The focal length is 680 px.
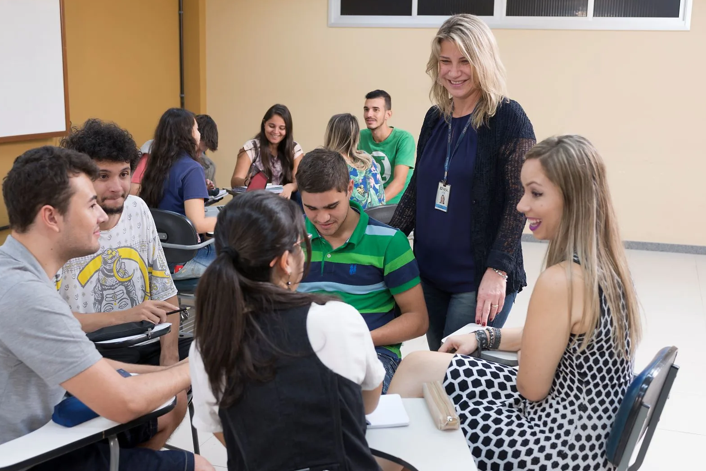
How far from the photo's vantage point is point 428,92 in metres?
6.40

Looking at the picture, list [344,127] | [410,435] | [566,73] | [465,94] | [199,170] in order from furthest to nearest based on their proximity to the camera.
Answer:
[566,73], [344,127], [199,170], [465,94], [410,435]

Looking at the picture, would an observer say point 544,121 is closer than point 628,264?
No

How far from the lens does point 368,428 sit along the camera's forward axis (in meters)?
1.44

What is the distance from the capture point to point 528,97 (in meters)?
6.15

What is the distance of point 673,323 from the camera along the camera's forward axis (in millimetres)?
4207

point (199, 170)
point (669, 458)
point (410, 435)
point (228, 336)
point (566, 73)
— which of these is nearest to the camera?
point (228, 336)

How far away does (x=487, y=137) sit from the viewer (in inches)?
83.3

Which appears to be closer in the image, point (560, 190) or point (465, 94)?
point (560, 190)

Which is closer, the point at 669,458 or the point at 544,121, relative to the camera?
the point at 669,458

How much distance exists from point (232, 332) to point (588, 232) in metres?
0.85

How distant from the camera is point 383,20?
6.31 m

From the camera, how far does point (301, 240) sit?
4.48 ft

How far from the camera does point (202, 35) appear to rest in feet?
21.6

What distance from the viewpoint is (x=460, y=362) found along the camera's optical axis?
180cm

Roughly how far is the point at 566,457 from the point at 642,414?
22 cm

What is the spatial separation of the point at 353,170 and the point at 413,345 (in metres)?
1.08

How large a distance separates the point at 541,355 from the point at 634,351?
23 centimetres

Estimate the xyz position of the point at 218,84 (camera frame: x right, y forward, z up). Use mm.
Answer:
(-1340, 6738, 1497)

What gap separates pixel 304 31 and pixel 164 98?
1464mm

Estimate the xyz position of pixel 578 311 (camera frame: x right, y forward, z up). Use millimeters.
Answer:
(498, 1499, -169)

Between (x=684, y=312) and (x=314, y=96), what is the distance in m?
3.80

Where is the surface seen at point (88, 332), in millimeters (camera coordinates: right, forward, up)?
(-765, 1956, -281)
